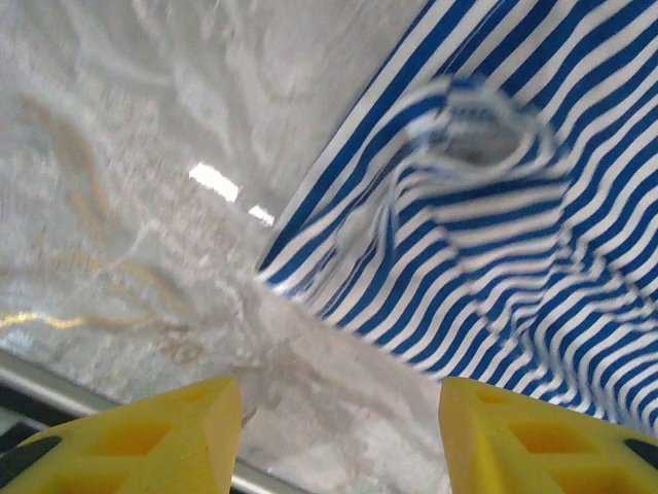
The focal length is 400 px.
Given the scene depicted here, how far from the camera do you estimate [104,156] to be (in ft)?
0.474

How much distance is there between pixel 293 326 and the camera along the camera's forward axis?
0.176m

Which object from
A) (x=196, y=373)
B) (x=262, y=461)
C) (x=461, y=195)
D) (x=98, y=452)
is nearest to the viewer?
(x=98, y=452)

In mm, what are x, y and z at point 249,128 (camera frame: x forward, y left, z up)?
(137, 29, 41)

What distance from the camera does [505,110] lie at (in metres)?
0.129

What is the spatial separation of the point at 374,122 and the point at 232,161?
5.1 cm

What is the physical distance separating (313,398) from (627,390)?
0.479 ft

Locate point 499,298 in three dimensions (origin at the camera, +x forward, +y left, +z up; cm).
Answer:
(16.1, -6.6, -2.1)

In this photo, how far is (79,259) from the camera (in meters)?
0.166

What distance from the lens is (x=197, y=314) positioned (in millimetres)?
176

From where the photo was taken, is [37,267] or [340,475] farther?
[340,475]

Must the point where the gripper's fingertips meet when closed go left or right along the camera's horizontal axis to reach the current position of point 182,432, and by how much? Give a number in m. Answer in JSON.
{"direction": "left", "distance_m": 0.026}

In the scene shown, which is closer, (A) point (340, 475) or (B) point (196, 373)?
(B) point (196, 373)

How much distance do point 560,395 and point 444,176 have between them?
4.84 inches

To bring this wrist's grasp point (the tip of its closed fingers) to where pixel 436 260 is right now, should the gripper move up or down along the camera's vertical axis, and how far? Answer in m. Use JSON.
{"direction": "up", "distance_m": 0.030}

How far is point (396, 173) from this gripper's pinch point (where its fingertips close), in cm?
8.0

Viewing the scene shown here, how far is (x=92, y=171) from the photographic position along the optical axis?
5.80 inches

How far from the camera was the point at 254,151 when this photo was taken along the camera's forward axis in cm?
14.1

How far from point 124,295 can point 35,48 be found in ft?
0.315

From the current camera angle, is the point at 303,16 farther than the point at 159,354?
No

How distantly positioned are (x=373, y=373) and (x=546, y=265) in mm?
88

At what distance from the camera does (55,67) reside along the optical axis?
13.1 centimetres

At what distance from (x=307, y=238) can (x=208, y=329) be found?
66mm

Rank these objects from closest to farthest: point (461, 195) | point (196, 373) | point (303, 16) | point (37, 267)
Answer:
point (303, 16)
point (461, 195)
point (37, 267)
point (196, 373)

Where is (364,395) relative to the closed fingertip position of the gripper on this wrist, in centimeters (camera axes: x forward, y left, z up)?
(10.1, -1.3, -3.6)

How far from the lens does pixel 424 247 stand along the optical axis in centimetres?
15.3

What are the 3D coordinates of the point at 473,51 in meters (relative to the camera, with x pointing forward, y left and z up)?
(0.123, -0.043, 0.060)
